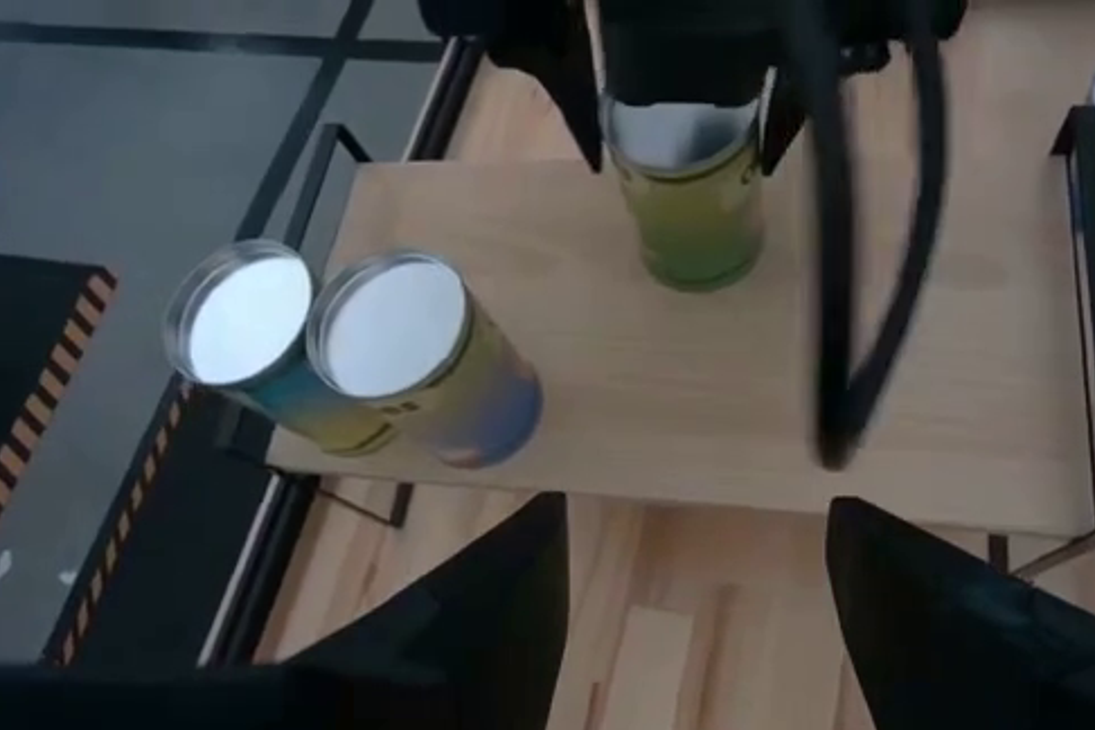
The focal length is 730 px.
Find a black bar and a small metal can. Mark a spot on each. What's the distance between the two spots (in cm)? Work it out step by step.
Black bar: at (73, 39), depth ≈ 227.5 cm
Small metal can: at (683, 152), depth ≈ 28.7 cm
Difference in the image plane ≈ 211.4 cm
Depth difference = 227.5 - 28.7 = 198.8 cm
Total distance = √(difference in the image plane² + depth difference²) = √(211.4² + 198.8²) = 290.2 cm
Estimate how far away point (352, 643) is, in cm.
6.2
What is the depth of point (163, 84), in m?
2.128
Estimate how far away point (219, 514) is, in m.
1.391
